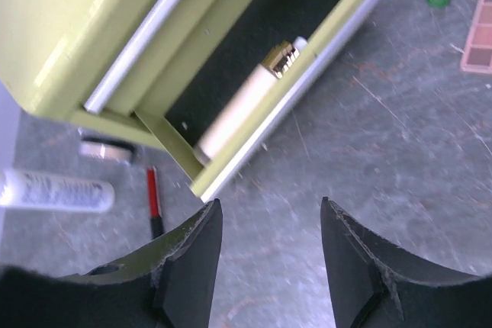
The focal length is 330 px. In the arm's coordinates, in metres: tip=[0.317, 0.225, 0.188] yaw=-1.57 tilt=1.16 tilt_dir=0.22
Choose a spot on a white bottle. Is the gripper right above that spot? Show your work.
White bottle: pixel (10, 188)
Spot straight below the gripper: (358, 225)
Error right in the picture ≈ -0.333 m
Error up in the picture ≈ 0.040 m
Picture right, in the arm's axes = (cos(yaw), sin(yaw)) = (cos(-1.57), sin(-1.57)) = (0.001, -1.000)
Picture up, in the arm's axes = (-sin(yaw), cos(yaw)) = (1.000, 0.001)
Move = error right · picture right + error up · picture up = -0.333 · (0.001, -1.000) + 0.040 · (1.000, 0.001) = (0.040, 0.333) m
Goal = tip + move = (0.317, 0.225) + (0.040, 0.333) = (0.357, 0.558) m
Distance to move = √(0.040² + 0.333²) = 0.335 m
Lined up (within 0.02 m)? 0.335 ≥ 0.02, so no
